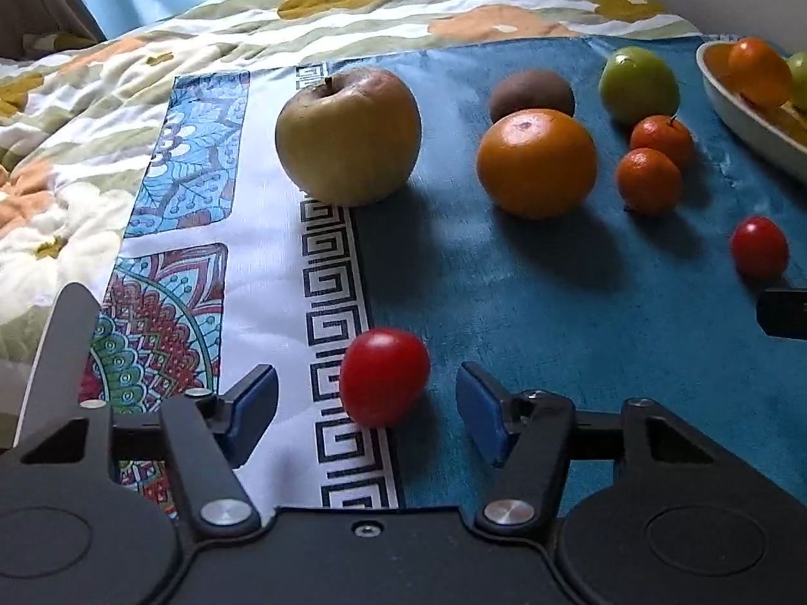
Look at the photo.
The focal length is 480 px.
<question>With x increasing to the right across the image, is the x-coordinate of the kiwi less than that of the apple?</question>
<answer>no</answer>
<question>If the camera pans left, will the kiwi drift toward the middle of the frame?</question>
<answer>no</answer>
